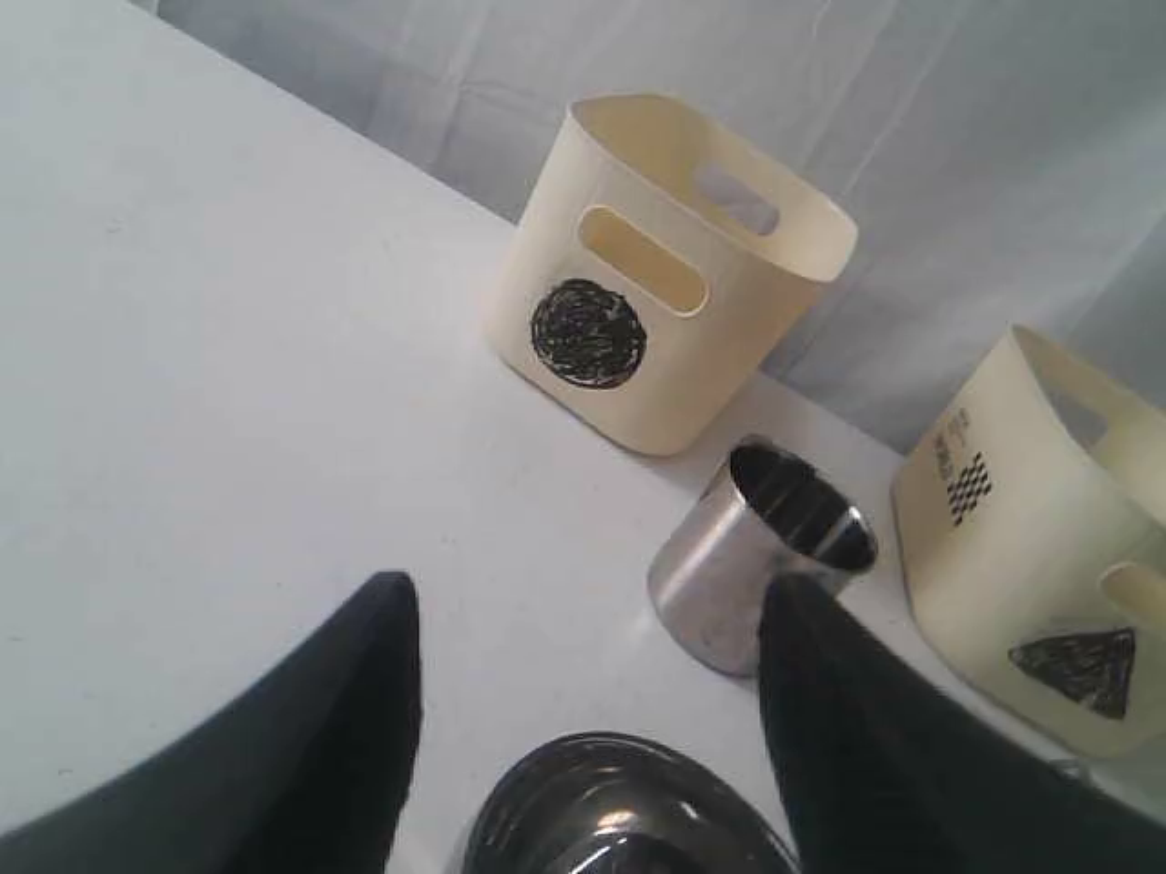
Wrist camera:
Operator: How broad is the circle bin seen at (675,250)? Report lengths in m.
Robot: roughly 0.156 meters
